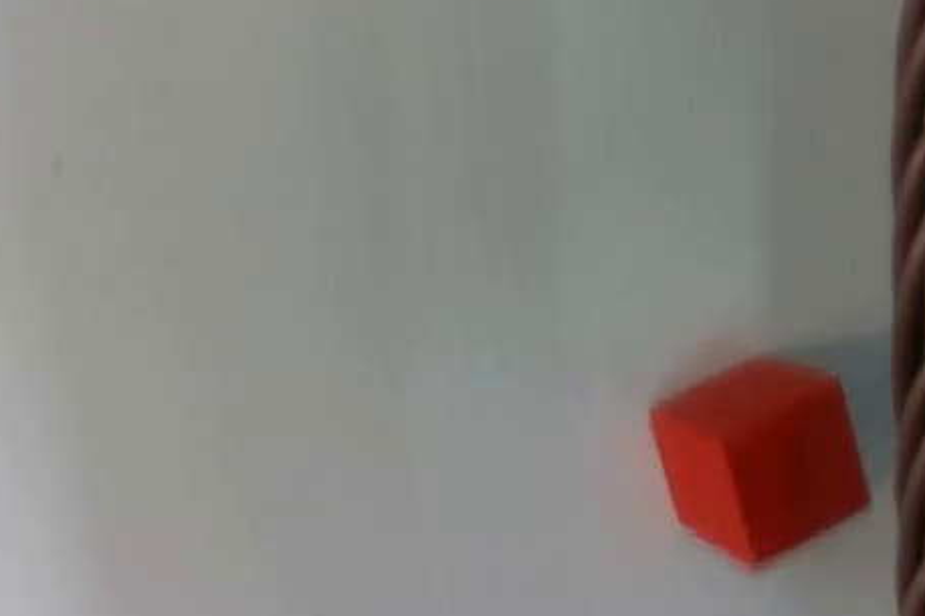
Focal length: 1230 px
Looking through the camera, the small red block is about 23.5 centimeters away.
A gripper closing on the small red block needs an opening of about 3.9 centimeters.
